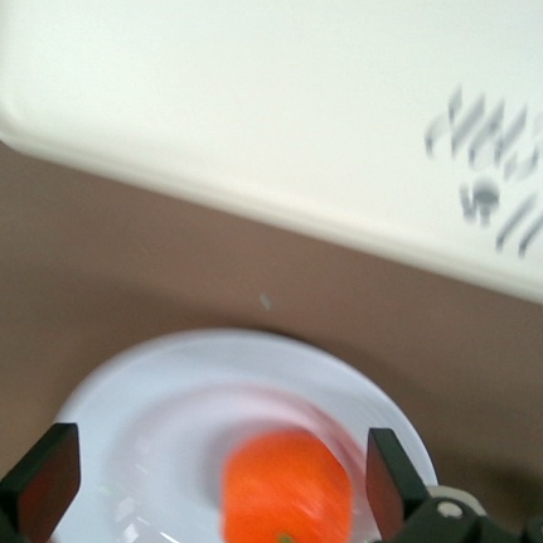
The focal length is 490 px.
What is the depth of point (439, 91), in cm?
23.6
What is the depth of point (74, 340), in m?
0.291
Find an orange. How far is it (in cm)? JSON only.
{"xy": [285, 485], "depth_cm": 24.5}
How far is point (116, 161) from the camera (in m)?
0.259
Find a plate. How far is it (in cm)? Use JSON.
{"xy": [159, 415], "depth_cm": 27.9}
